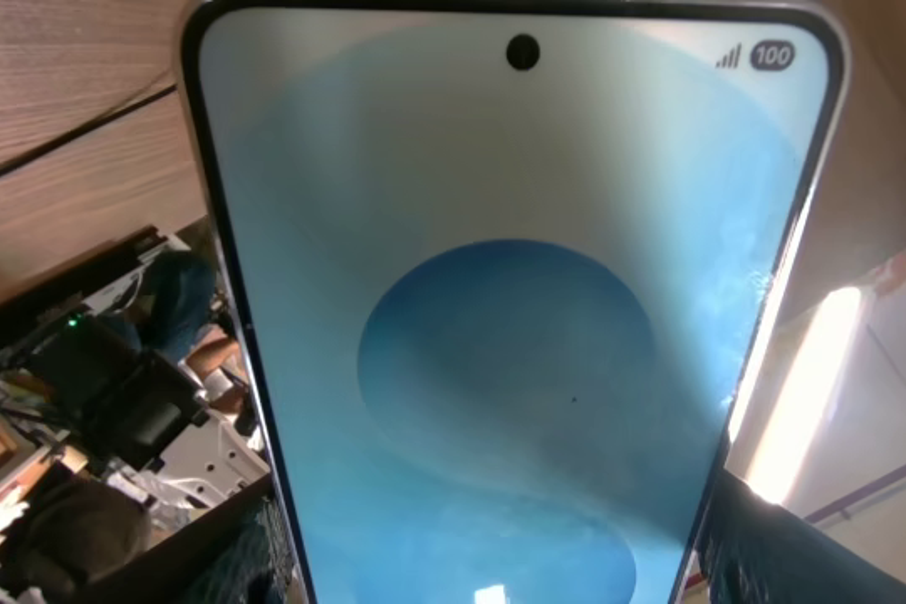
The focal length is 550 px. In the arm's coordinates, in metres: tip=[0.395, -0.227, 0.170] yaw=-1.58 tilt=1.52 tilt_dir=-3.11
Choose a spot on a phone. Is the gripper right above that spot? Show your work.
Phone: at (512, 173)
Going straight down, the gripper lands at: (495, 496)
Offset right in the picture ≈ 0.041 m
Offset up in the picture ≈ 0.009 m
Picture right, in the arm's axes = (cos(yaw), sin(yaw)) = (cos(-1.58), sin(-1.58)) = (-0.009, -1.000)
Picture up, in the arm's axes = (-sin(yaw), cos(yaw)) = (1.000, -0.009)
Move = offset right × picture right + offset up × picture up = 0.041 × (-0.009, -1.000) + 0.009 × (1.000, -0.009) = (0.009, -0.041) m
New position = tip + move = (0.395, -0.227) + (0.009, -0.041) = (0.404, -0.268) m
Distance to move = √(0.009² + (-0.041)²) = 0.042 m
Lined up (within 0.02 m)? 0.042 ≥ 0.02, so no
